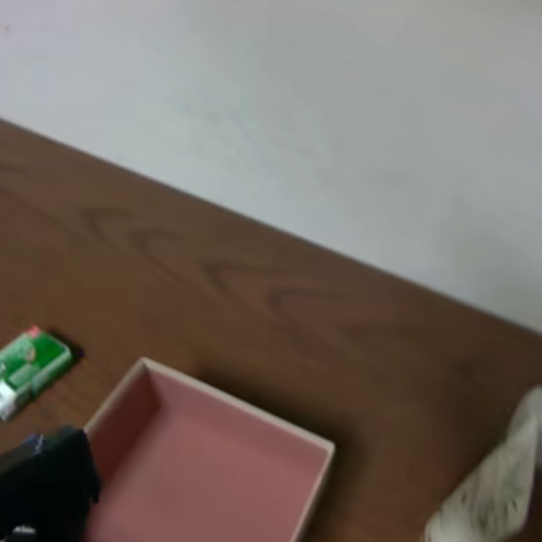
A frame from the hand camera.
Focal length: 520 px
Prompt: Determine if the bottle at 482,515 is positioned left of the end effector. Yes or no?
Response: No

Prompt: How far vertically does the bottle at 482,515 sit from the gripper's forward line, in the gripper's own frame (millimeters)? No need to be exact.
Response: down 208

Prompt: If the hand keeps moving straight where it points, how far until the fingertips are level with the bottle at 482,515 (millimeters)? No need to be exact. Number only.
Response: 175

